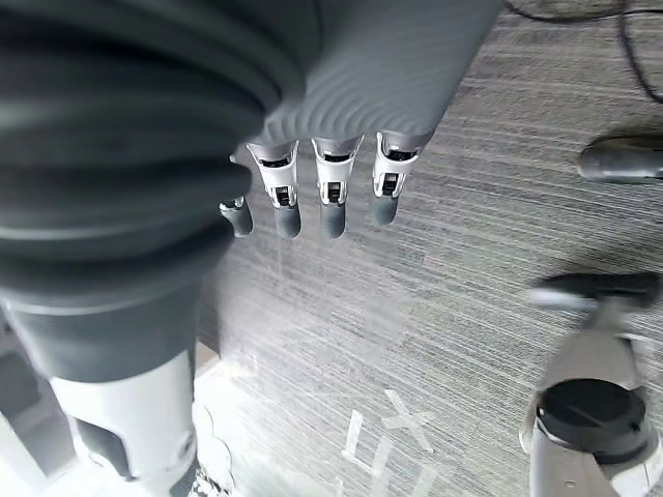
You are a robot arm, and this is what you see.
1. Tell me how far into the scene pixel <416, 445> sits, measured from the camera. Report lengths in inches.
34.5 inches.
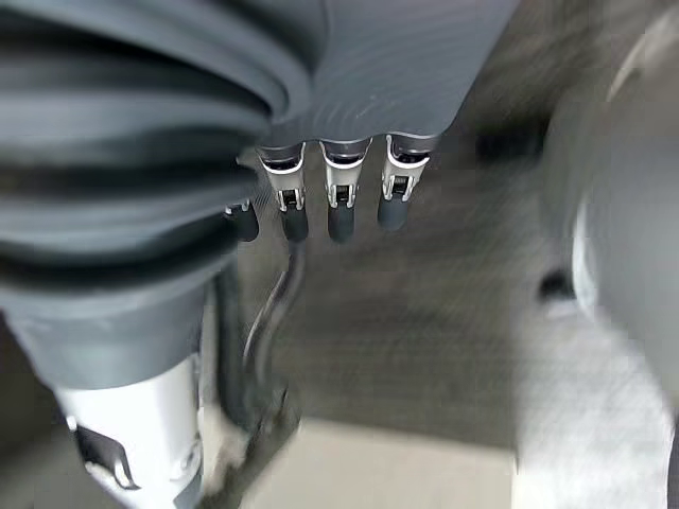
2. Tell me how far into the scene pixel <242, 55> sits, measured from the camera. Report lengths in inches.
2.4 inches.
